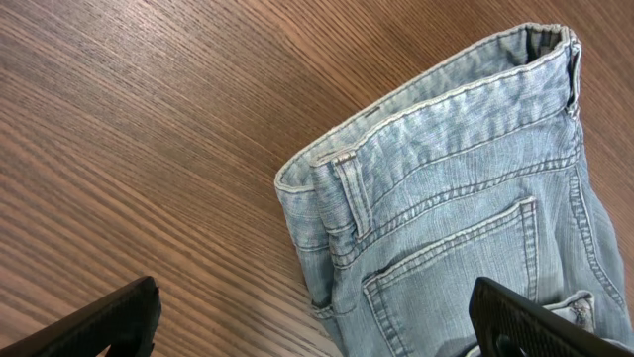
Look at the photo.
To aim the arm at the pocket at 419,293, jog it 7.4 cm right and 10.2 cm down.
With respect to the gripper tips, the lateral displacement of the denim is 8.3 cm right.
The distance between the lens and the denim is 22.1 cm.
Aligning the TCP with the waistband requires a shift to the right.
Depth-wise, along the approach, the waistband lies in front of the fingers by 14.2 cm.
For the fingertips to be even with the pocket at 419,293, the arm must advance 10.0 cm.
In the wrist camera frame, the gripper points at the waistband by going up.
